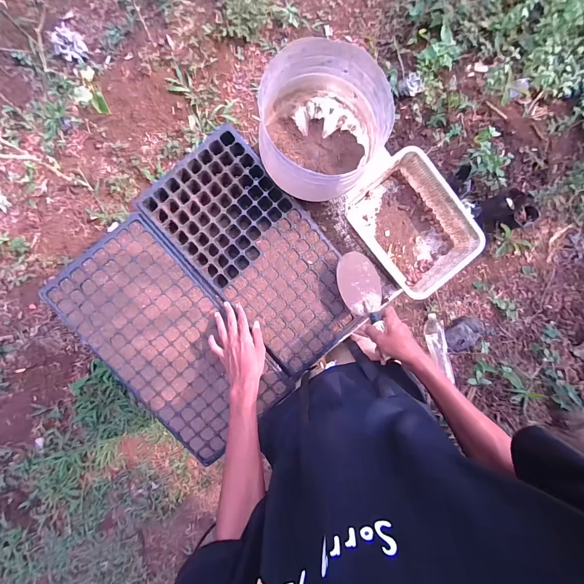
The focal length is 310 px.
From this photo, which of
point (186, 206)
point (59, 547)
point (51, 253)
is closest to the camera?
point (186, 206)

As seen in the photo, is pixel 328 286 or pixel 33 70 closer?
pixel 328 286

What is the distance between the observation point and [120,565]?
145.6cm

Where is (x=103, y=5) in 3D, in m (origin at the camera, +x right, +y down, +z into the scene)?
(-0.871, -1.321, 1.410)

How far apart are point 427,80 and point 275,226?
1.05 meters

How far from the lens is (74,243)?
129.9 centimetres

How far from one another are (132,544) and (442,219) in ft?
6.29

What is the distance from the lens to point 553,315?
1.54m

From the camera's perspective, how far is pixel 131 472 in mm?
1437

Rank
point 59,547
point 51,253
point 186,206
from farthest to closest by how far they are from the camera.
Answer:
point 59,547
point 51,253
point 186,206

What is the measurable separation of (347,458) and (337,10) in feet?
6.25

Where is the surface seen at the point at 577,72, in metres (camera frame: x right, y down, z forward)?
(1.273, -0.981, 1.364)

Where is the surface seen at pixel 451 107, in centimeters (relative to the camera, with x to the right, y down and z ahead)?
(70.6, -81.3, 134.9)

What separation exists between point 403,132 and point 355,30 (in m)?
0.58

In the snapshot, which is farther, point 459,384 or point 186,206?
point 459,384

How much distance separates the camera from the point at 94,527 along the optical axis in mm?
1428

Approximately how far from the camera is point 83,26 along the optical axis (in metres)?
1.40

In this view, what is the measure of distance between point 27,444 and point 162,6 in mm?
1961

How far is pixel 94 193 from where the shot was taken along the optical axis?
4.246 feet

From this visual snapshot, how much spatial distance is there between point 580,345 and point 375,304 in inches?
60.48

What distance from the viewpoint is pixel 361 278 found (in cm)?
66.5

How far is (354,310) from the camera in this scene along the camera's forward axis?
0.66m
